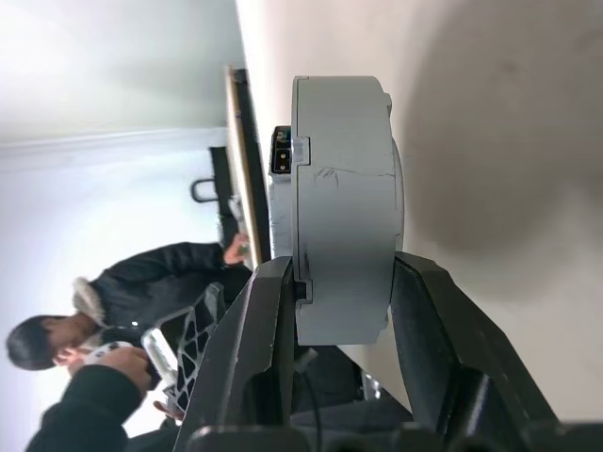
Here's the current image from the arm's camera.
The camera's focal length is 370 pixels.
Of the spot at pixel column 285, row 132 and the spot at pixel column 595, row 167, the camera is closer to the spot at pixel column 595, row 167.
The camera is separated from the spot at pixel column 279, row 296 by 7.4 cm.
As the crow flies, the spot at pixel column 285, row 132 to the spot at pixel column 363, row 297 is 5.1 cm.
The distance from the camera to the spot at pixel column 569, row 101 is 8.7 cm.
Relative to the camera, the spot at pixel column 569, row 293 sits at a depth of 9.8 cm.
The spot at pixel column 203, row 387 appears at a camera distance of 5.9 cm.
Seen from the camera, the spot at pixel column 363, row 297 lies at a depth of 9.4 cm.
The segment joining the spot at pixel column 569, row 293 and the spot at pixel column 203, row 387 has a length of 9.6 cm.
